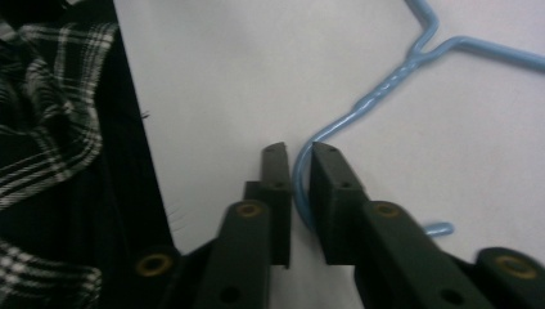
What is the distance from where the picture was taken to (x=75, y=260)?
5.97 inches

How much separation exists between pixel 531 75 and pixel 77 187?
0.769 ft

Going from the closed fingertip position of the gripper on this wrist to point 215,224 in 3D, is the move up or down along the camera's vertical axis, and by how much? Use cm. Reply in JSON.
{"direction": "down", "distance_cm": 2.0}

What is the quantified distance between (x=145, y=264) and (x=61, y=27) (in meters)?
0.216

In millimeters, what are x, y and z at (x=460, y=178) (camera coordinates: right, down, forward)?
(74, 9, 109)

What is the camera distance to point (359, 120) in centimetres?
11.9

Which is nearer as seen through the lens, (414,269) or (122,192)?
(414,269)

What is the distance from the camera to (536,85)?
115mm

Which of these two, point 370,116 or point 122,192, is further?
point 122,192

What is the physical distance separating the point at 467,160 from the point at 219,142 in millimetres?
102

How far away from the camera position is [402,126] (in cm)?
11.7

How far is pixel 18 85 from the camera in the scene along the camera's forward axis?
20.3cm

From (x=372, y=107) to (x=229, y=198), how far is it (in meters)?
0.072

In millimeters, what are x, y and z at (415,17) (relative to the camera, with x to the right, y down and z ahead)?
(67, -64, 129)

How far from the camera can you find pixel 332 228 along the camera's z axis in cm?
7.5

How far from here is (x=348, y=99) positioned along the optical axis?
0.401ft

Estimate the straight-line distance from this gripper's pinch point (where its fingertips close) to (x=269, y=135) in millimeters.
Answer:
20

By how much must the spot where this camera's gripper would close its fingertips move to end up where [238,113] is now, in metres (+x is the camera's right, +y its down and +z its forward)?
(-0.024, -0.025, 0.013)

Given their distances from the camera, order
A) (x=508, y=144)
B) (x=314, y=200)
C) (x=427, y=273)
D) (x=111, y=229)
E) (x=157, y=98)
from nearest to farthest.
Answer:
(x=427, y=273) → (x=314, y=200) → (x=508, y=144) → (x=157, y=98) → (x=111, y=229)

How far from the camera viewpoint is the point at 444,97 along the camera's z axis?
118mm

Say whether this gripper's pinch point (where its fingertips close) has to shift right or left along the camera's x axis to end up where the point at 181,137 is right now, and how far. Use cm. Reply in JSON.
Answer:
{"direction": "left", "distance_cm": 4.9}

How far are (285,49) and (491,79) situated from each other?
0.294 feet

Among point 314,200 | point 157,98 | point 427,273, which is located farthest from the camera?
point 157,98

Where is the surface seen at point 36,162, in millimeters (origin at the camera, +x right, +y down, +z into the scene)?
(-124, 5, 146)

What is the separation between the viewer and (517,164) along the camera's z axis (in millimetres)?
108

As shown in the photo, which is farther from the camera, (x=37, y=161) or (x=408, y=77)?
(x=37, y=161)

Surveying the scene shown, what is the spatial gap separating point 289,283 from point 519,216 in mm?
89
